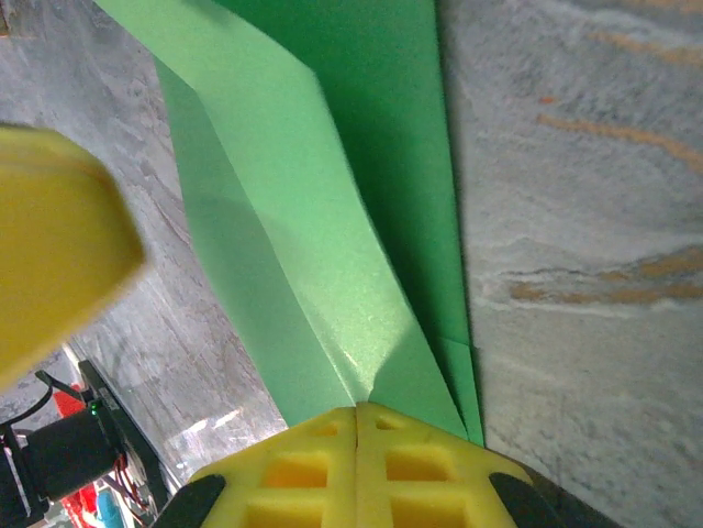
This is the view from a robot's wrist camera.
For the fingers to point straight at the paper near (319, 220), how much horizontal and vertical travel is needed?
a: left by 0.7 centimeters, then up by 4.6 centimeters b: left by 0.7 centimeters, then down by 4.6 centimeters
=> a
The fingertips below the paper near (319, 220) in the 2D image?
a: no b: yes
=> b
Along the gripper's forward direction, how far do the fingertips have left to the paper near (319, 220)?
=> 0.5 centimeters.
